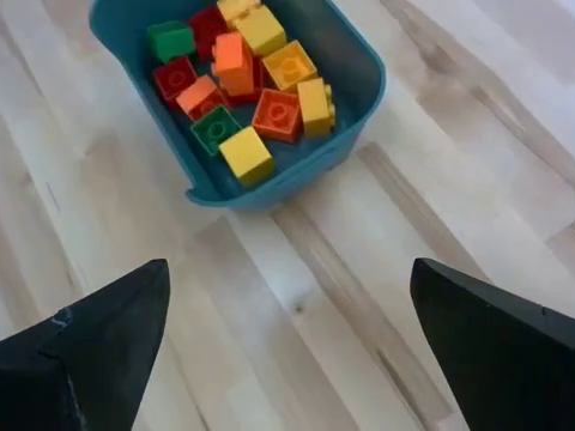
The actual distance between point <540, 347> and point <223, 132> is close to 267 millimeters.
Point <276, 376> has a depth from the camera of 283 millimeters.
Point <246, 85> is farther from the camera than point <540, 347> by 231 millimeters.
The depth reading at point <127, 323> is 77 millimeters.
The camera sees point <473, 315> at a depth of 84 millimeters.
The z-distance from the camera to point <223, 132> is 302 millimeters.
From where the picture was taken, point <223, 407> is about 283 millimeters away.
